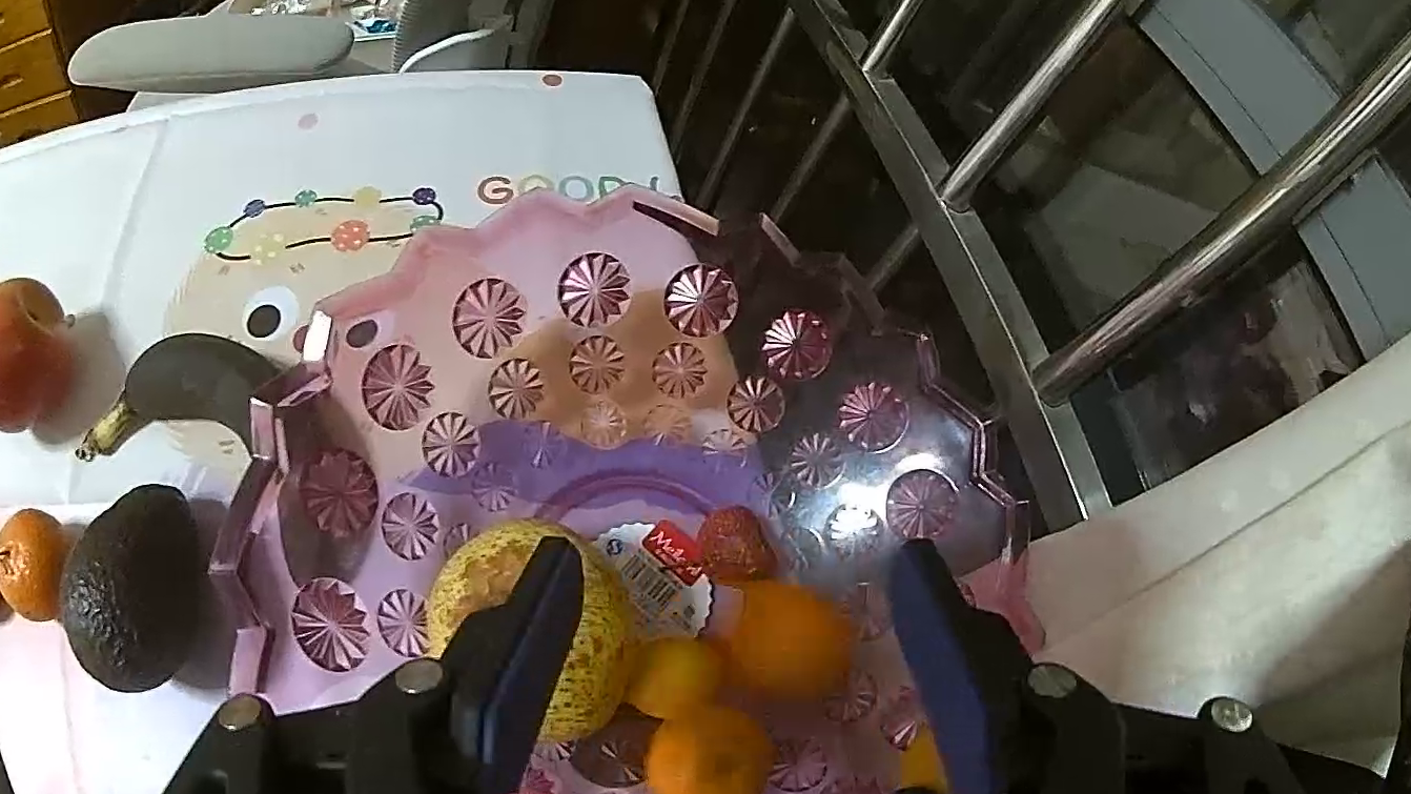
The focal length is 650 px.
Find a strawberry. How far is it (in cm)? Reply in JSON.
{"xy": [732, 543], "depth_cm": 23.7}
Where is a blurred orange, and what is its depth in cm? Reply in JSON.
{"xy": [784, 637], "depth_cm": 21.1}
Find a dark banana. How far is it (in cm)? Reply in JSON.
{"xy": [190, 377], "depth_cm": 19.3}
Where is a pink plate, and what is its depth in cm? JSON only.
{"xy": [523, 244], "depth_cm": 22.6}
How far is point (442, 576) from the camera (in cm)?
17.7
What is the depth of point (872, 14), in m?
0.382
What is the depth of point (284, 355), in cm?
23.5
